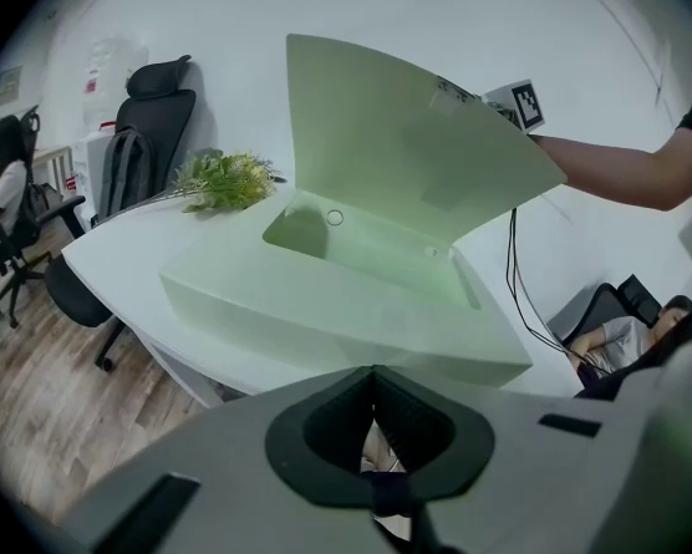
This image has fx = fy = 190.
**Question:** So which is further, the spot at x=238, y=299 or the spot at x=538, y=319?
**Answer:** the spot at x=538, y=319

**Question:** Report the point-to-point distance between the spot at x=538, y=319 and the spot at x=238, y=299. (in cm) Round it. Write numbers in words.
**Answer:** fifty-eight centimetres

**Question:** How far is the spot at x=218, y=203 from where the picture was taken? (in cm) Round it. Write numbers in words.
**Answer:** twenty-seven centimetres

